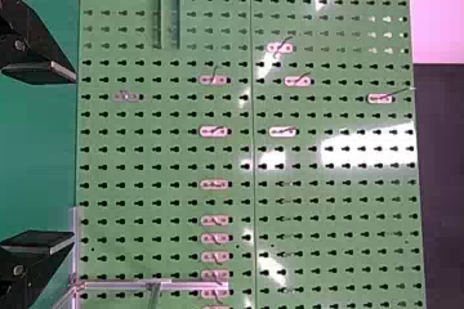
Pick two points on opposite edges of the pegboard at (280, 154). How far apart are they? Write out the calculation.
Real size ≈ 98.1 cm
Opposite edges: (79, 154), (415, 154)
Size in pixels = 415 − 79 = 336 px
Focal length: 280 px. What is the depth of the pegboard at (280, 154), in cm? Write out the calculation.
Depth = focal length × real size ÷ size in pixels = 280 × 98.1 ÷ 336 = 81.8 cm
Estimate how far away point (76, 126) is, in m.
0.77
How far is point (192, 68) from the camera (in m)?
0.80
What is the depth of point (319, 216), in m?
0.80
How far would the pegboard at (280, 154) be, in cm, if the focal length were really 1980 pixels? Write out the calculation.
Depth = focal length × real size ÷ size in pixels = 1980 × 98.1 ÷ 336 = 578.1 cm
